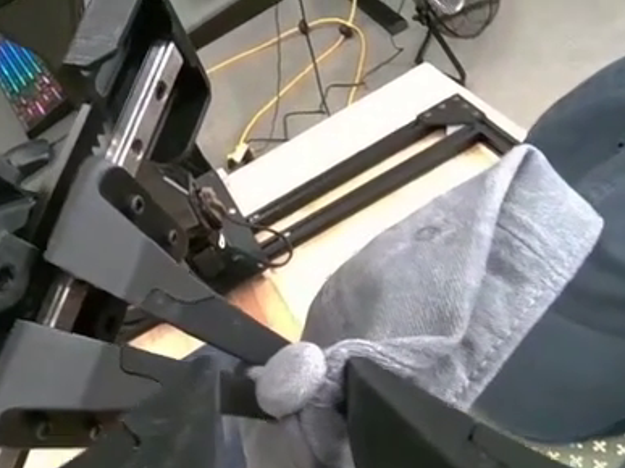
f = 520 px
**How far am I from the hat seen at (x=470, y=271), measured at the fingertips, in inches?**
2.2 in

